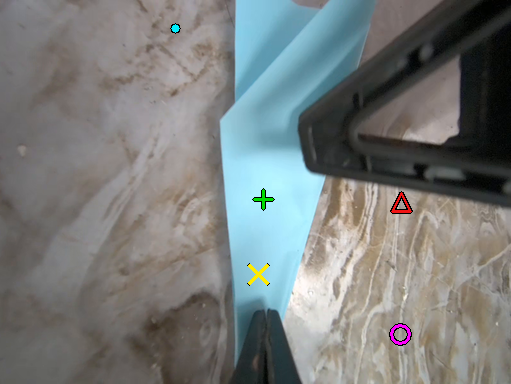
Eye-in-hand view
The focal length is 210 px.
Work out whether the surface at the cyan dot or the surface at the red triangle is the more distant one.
surface at the red triangle
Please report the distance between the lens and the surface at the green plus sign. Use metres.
0.098
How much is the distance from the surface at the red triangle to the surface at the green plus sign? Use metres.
0.089
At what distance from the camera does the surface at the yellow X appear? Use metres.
0.095
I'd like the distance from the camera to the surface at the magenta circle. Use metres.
0.116
